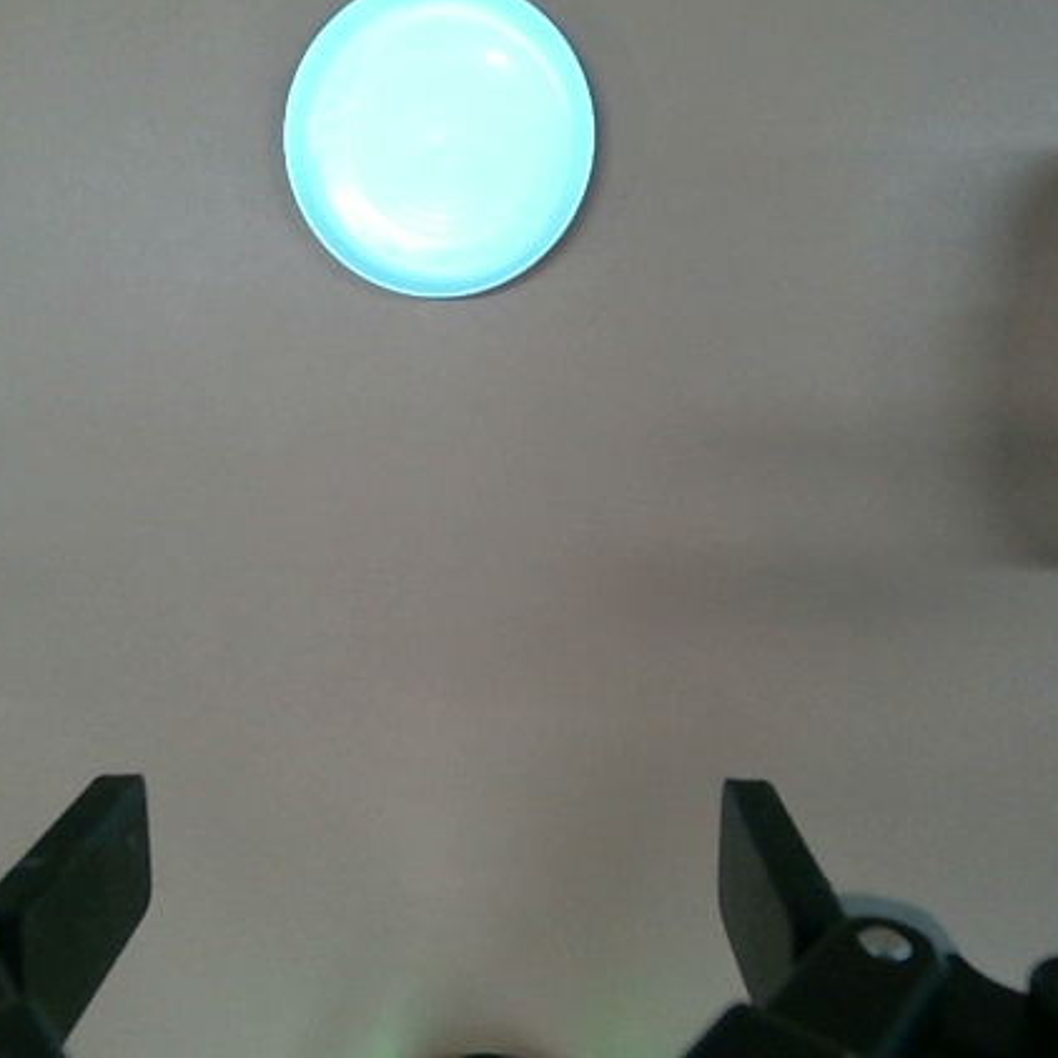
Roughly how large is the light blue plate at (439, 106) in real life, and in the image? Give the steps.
True span ~ 18.5 cm
Edges: (327, 246), (550, 23)
Apparent span = sqrt((550 - 327)**2 + (246 - 23)**2) = 315 px
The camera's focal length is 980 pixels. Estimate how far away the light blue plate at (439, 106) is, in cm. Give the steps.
Depth = focal length * true span / apparent span = 980 * 18.5 / 315 = 57.6 cm
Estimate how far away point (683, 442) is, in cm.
61.4
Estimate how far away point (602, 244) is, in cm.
59.8
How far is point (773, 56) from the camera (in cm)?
57.4
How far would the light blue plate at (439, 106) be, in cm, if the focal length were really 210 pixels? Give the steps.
Depth = focal length * true span / apparent span = 210 * 18.5 / 315 = 12.3 cm
